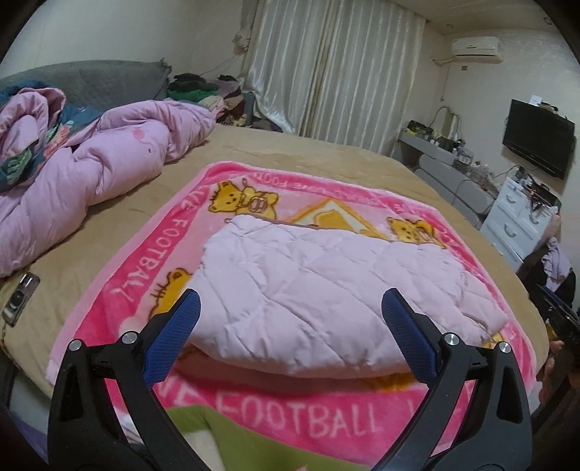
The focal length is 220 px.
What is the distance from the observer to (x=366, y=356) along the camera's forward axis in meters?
0.231

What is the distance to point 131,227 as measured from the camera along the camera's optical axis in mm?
485

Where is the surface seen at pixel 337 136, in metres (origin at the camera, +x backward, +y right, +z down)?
(-2.734, 0.636, -1.262)

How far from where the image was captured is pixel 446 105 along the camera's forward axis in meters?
2.103

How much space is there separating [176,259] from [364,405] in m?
0.441

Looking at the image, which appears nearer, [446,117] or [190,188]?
[190,188]

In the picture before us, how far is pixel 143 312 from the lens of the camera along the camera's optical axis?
0.300 meters

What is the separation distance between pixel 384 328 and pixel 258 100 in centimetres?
285.2

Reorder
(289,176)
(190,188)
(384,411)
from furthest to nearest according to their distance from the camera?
1. (289,176)
2. (190,188)
3. (384,411)

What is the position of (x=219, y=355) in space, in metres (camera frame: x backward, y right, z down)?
(-0.203, -0.074, 0.131)

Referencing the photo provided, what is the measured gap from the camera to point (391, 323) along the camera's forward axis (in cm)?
9.9

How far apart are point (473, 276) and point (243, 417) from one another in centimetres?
51.1

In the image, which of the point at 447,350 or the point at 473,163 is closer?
the point at 447,350

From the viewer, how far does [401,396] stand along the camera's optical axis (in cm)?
24.4

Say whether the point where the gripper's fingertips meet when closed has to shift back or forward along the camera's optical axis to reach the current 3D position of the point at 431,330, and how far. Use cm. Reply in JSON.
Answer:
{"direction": "back", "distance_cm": 5.8}

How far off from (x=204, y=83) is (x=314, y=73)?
54.38 inches

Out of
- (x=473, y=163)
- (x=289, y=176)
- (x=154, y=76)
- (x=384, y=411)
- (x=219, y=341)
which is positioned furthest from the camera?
(x=473, y=163)

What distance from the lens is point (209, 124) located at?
108.3 cm

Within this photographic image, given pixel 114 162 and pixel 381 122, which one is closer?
pixel 114 162

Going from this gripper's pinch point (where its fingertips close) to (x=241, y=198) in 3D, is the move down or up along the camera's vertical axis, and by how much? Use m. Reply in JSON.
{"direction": "up", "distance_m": 0.138}

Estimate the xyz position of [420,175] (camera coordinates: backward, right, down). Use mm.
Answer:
(-2240, 1533, -660)

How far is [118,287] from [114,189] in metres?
0.385

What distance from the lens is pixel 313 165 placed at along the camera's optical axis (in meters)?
1.115

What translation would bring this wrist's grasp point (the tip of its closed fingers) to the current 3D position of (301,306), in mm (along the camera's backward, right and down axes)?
(-126, 15, 54)

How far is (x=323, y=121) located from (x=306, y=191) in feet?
7.335

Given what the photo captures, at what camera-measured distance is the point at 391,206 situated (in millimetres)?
835

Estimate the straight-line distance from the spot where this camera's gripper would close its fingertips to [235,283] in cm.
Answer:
14.4
